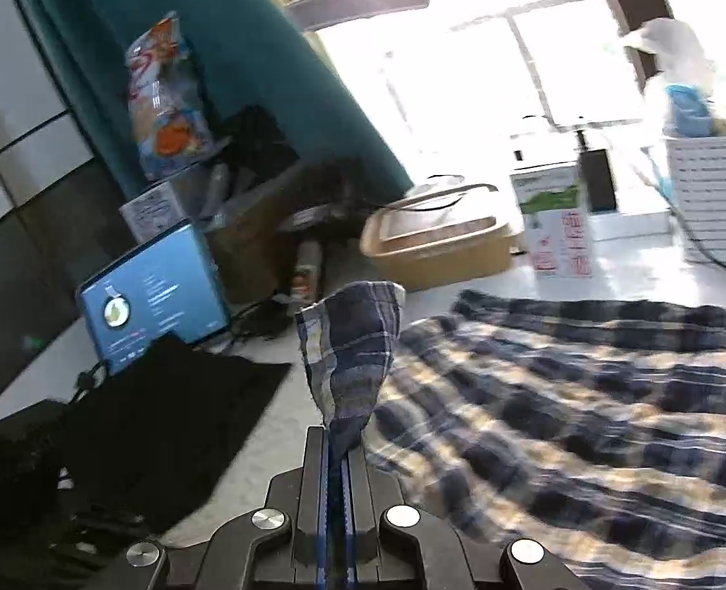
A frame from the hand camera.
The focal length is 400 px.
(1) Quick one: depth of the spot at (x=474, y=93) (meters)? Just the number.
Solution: 1.807
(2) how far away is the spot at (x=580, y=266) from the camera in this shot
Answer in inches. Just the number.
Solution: 12.6
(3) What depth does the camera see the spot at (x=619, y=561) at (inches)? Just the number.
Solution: 4.7
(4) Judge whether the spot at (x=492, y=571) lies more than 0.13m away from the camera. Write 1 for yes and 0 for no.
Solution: 0
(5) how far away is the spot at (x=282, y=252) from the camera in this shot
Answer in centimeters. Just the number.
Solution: 53.4
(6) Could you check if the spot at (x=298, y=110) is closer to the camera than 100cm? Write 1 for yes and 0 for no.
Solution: 1
